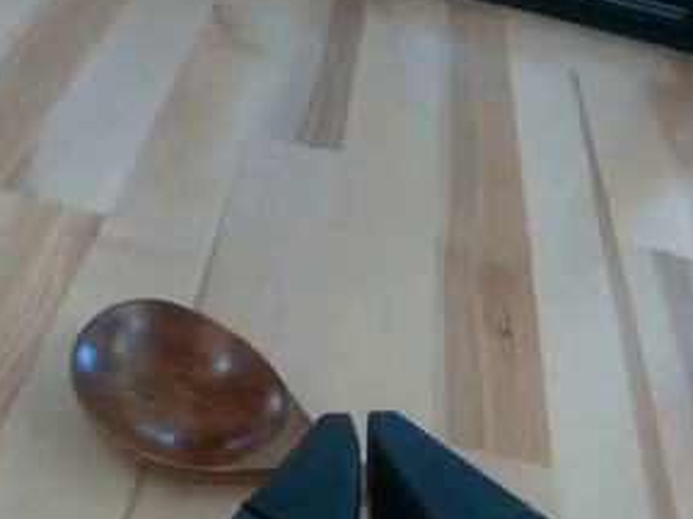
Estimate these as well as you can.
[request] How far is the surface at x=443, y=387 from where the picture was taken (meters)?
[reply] 0.282 meters
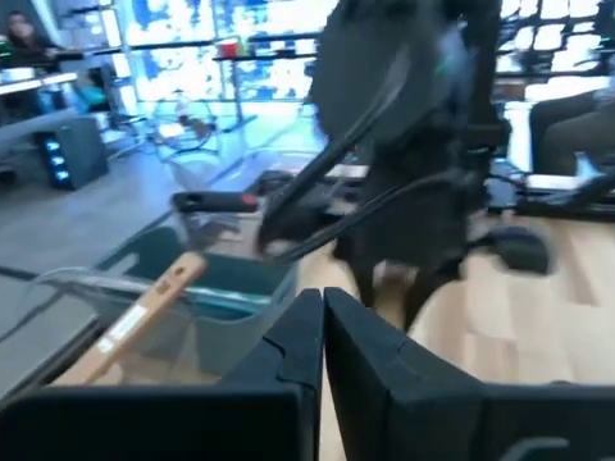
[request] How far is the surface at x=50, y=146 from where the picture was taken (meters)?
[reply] 3.253 meters
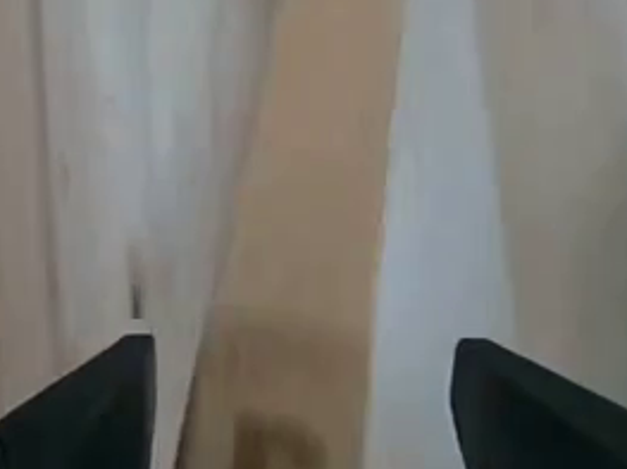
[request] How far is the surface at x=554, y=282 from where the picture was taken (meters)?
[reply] 0.179 meters
